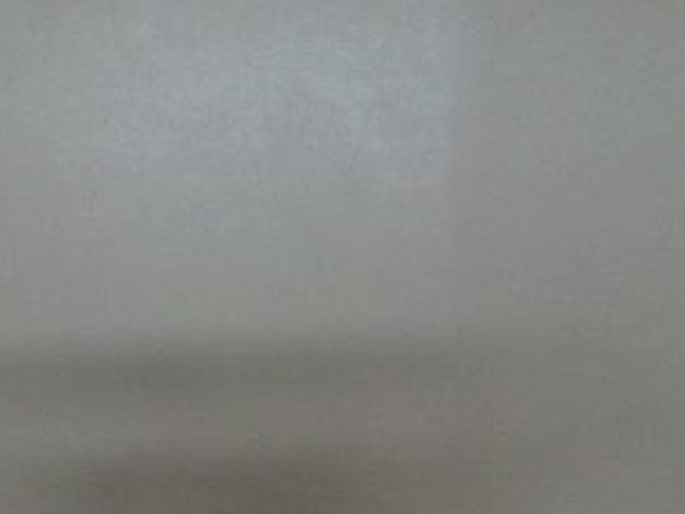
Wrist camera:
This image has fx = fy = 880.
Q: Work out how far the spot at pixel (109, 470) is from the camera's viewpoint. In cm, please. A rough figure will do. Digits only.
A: 52
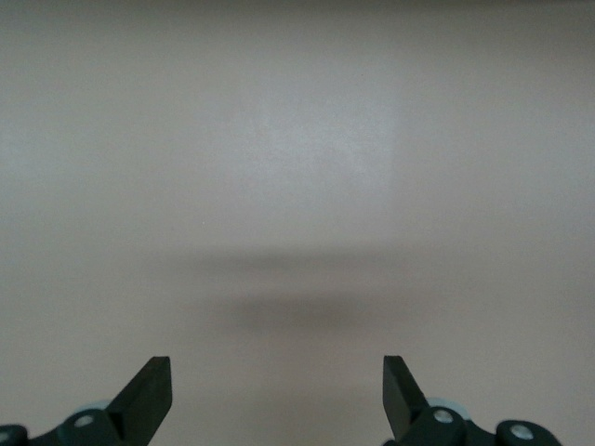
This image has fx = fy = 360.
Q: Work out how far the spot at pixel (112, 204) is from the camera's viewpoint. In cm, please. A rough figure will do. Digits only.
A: 53
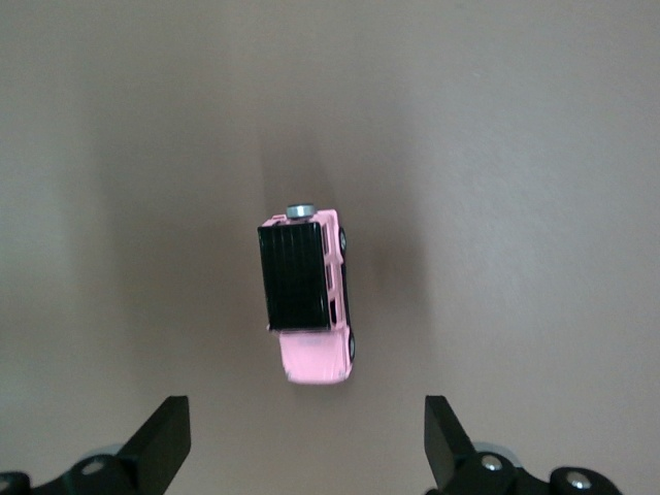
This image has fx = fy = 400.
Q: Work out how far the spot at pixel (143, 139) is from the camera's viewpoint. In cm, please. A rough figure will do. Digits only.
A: 33
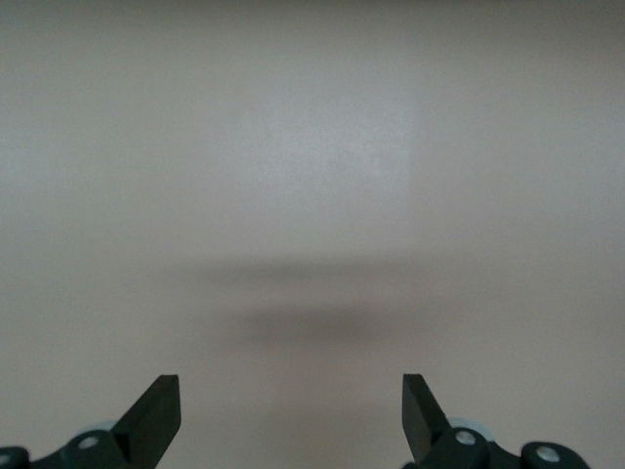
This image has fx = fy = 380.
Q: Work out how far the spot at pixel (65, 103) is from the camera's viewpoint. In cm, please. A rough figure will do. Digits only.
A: 51
